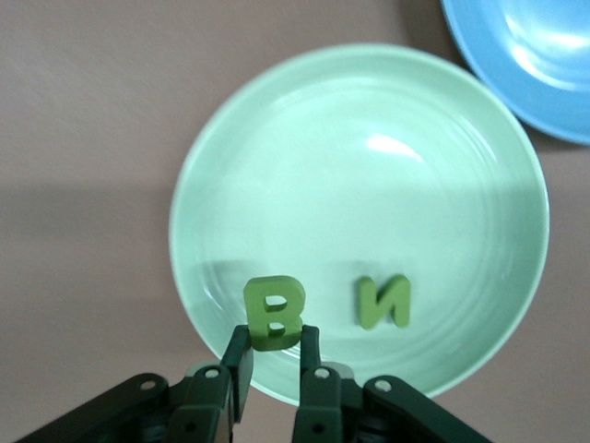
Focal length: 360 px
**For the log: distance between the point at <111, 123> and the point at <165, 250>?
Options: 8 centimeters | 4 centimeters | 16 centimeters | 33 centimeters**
8 centimeters

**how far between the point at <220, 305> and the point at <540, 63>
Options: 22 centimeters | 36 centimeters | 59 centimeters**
22 centimeters

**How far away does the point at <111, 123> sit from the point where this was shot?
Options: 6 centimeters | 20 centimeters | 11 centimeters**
20 centimeters

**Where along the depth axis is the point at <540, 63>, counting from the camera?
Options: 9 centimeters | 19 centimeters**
19 centimeters

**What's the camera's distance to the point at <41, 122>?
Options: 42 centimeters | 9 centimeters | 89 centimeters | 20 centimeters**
20 centimeters

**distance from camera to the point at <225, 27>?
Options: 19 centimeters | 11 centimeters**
19 centimeters

